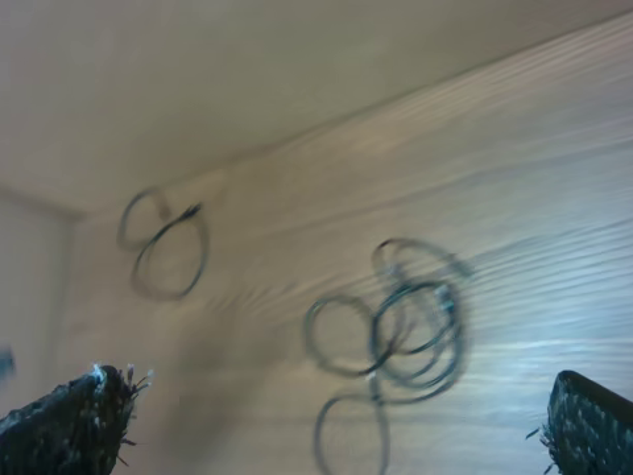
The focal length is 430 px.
Question: What depth does the camera see the spot at <332, 104> at in cm?
Answer: 66.4 cm

Question: In the actual world, the spot at <281, 434> is how far from the spot at <472, 346> in cm?
Answer: 30.2 cm

Question: How far away from the viewer does the spot at <472, 346> sit in cm?
Answer: 49.7 cm

